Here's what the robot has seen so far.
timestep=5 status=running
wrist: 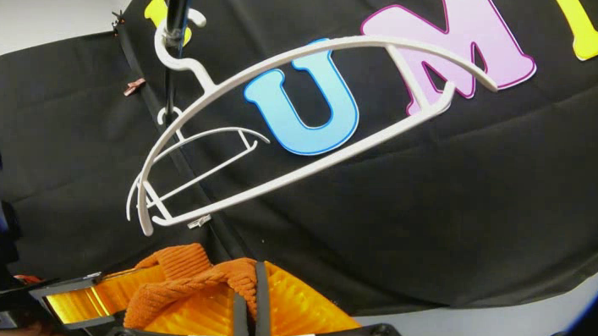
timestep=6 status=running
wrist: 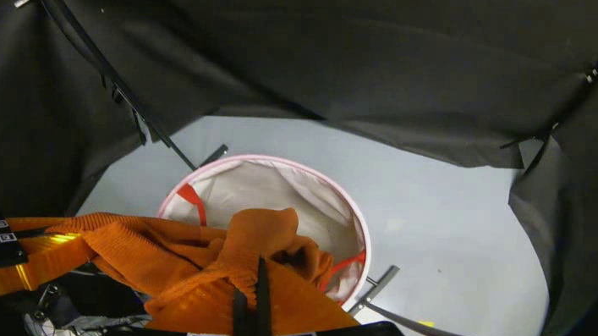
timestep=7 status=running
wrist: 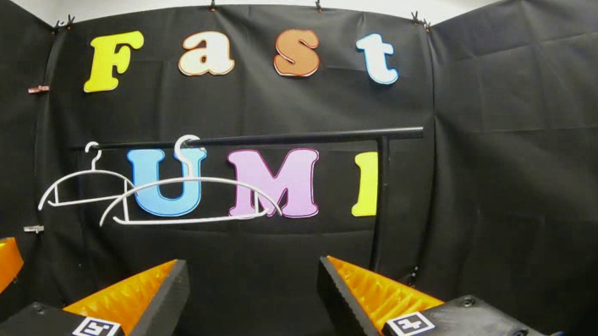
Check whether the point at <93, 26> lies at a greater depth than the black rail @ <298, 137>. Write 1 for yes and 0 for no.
1

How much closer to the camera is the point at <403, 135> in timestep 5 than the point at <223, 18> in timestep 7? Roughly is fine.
372 millimeters.

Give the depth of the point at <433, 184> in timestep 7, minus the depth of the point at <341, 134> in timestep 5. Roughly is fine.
444 millimeters.

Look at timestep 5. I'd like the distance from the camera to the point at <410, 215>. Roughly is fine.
717 millimeters.

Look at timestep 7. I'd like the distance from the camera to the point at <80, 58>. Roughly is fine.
822 millimeters.

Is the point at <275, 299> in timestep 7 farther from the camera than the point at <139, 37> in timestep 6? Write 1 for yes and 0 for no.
1

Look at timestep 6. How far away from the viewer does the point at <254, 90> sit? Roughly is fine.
862 millimeters.

